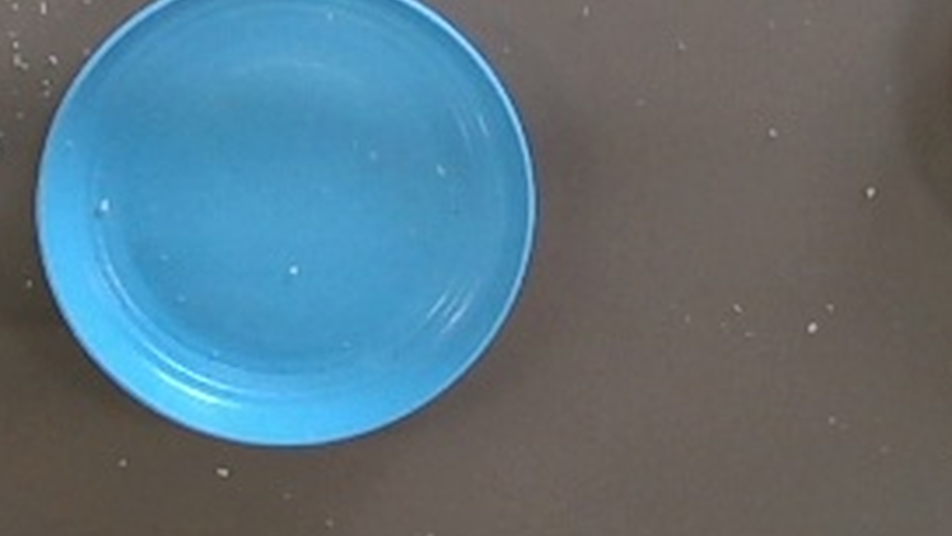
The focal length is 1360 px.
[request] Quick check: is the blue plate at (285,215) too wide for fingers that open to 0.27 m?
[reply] No
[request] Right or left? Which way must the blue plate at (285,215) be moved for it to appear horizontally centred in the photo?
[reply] Right
